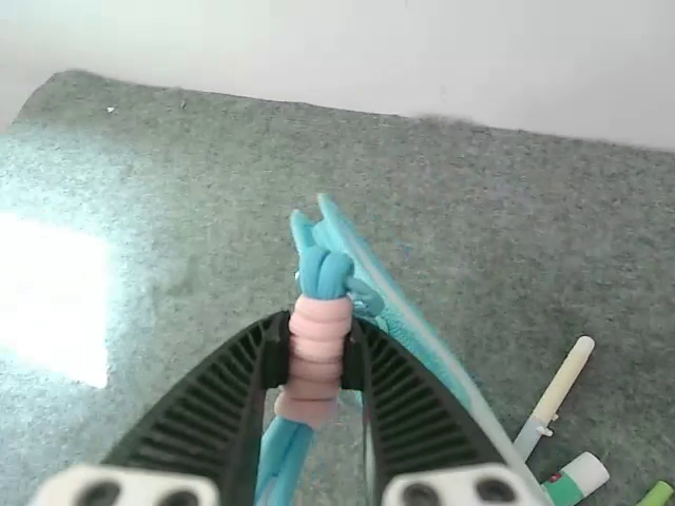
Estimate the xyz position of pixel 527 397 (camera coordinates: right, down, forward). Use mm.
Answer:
(130, 104, 343)

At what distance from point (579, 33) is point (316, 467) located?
39.7 cm

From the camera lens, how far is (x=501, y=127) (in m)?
0.476

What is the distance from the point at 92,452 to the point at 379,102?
42.5 cm

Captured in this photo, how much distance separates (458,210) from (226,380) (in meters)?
0.368

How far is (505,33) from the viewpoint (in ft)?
1.331

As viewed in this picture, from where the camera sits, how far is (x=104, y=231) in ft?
1.696

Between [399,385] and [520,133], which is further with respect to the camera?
[520,133]

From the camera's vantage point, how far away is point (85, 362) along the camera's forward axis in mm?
439

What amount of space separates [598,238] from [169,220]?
412mm

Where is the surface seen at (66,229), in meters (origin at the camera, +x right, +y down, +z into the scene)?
(-0.311, -0.027, 0.532)

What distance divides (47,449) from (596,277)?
477 millimetres

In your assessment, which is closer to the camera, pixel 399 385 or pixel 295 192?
pixel 399 385

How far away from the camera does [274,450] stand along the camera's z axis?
4.78 inches

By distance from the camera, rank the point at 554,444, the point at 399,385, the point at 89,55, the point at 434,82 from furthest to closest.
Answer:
the point at 89,55 > the point at 434,82 > the point at 554,444 > the point at 399,385

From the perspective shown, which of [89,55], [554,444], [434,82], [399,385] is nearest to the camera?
[399,385]

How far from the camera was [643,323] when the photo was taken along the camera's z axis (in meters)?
0.351

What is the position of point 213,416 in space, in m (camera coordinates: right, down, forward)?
(-0.025, 0.031, 0.091)

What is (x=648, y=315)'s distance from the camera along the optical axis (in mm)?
353

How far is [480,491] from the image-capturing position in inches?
2.98

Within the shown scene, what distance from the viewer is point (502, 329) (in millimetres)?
373

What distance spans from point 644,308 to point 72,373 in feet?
1.592

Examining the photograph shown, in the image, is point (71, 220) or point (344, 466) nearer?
point (344, 466)
